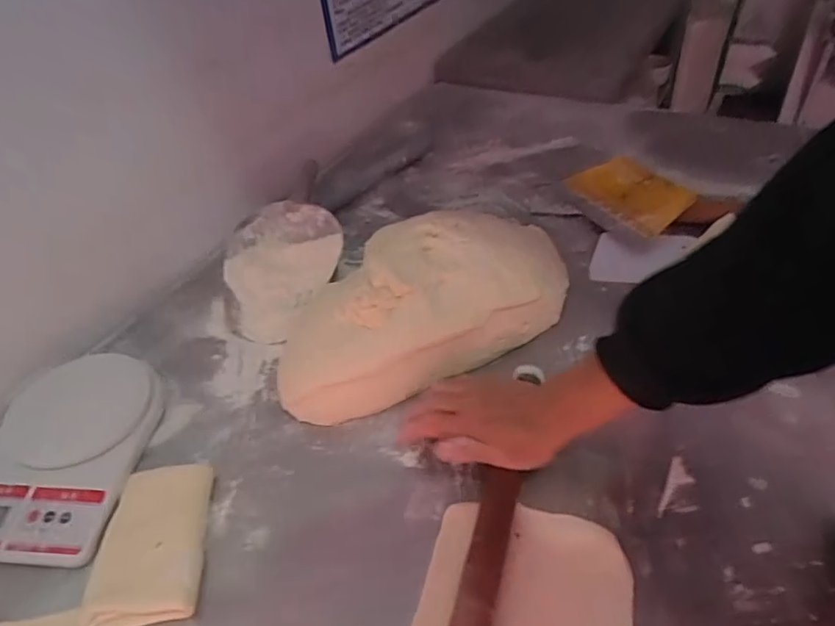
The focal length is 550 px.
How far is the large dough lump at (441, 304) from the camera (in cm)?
63.1
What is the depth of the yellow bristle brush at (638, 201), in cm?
79.4
